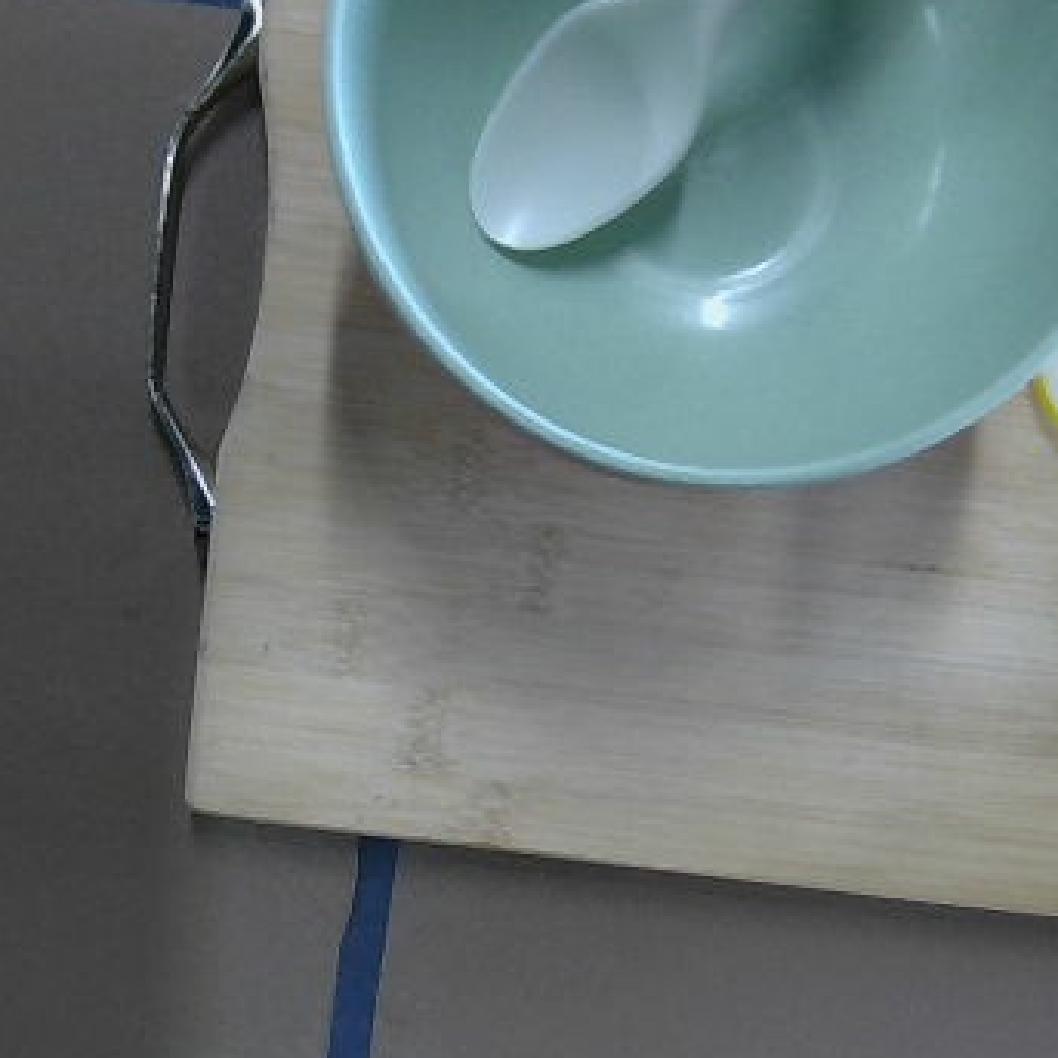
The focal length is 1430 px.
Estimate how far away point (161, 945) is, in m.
0.327
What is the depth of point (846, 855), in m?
0.318
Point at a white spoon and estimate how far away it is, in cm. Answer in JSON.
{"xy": [596, 118], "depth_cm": 26.7}
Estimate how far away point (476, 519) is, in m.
0.307
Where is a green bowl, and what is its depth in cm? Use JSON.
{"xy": [917, 189], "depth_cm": 26.7}
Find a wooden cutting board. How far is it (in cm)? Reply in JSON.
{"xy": [883, 689], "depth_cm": 31.3}
